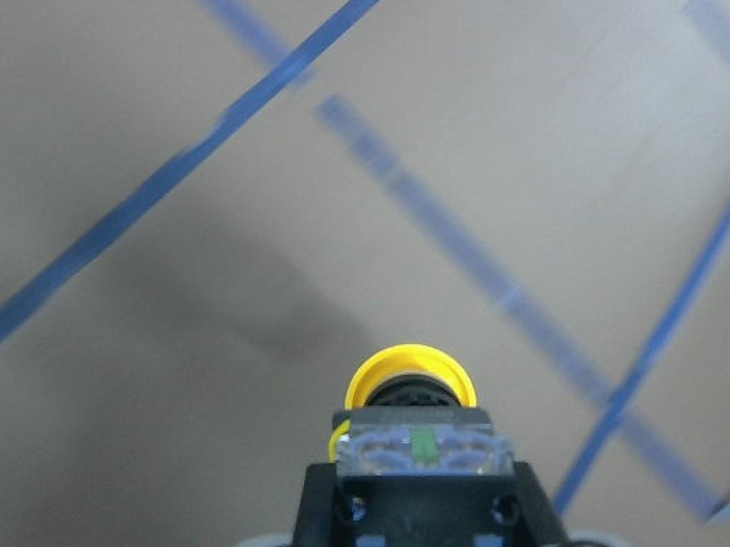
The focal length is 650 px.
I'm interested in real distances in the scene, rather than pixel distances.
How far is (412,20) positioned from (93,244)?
0.211 metres

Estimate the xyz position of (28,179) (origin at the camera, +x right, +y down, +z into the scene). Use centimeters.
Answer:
(-13.8, -3.9, 26.7)

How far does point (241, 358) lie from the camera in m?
0.284

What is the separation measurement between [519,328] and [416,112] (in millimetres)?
128

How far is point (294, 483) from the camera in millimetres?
282

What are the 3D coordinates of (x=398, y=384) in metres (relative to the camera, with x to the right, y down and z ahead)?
(0.009, 0.031, 0.180)

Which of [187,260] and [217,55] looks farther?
[217,55]

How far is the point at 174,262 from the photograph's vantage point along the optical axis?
0.282 meters

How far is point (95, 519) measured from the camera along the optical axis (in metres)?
0.250

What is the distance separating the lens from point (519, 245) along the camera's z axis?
0.356 meters

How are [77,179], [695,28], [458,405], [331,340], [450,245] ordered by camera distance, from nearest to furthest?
[458,405]
[77,179]
[331,340]
[450,245]
[695,28]

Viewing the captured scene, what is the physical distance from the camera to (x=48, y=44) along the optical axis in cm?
28.3

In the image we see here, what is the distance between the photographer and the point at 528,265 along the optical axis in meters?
0.356

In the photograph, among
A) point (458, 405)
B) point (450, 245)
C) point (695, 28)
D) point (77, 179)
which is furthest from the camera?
point (695, 28)

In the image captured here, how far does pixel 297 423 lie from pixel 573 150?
0.754 ft

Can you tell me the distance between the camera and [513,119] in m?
0.374

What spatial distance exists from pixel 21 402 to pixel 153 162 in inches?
4.43

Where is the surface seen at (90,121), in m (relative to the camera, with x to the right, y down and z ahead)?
(-0.119, -0.066, 0.283)

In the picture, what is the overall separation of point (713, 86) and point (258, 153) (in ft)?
1.089

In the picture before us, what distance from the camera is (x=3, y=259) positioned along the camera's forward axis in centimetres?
25.7

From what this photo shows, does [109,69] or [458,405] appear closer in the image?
[458,405]

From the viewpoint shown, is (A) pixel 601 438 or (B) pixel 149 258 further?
(A) pixel 601 438

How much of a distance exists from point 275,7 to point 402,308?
0.166 m
